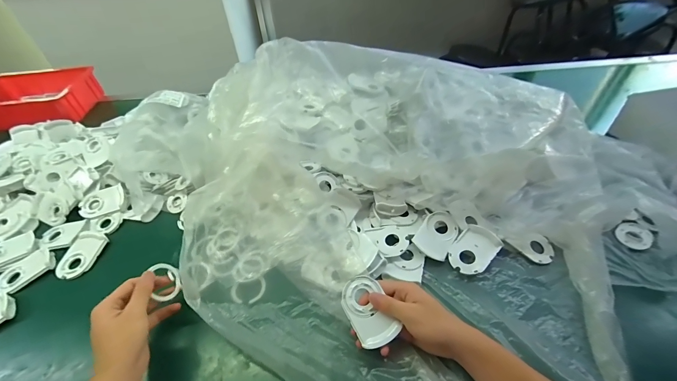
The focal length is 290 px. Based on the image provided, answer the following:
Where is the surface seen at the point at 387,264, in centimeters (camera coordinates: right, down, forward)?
(7.9, 11.9, 46.6)

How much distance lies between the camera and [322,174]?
0.55 m

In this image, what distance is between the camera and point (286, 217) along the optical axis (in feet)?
1.55

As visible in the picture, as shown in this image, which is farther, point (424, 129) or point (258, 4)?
point (258, 4)

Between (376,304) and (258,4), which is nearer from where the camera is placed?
(376,304)

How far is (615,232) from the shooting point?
481 mm

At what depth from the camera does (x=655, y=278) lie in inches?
16.55

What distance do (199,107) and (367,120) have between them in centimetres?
40.0

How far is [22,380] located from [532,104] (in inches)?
34.24

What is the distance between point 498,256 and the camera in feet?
1.52

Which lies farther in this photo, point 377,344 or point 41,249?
point 41,249

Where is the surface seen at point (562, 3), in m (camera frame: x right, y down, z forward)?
(1.157, -0.965, 1.492)

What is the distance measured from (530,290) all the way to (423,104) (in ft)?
1.13

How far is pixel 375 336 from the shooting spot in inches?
13.98

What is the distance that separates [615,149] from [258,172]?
66.2 centimetres

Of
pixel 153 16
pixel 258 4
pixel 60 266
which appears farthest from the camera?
pixel 153 16

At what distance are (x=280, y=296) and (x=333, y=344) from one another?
4.08 inches

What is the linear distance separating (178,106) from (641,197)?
2.826 ft

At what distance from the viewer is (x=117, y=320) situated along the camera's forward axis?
13.19 inches

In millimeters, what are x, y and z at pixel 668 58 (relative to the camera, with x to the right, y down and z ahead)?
(901, -361, 791)

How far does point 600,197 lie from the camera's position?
0.44 metres

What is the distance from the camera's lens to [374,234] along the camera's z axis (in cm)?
49.7

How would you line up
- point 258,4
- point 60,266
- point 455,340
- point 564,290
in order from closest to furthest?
point 455,340, point 564,290, point 60,266, point 258,4
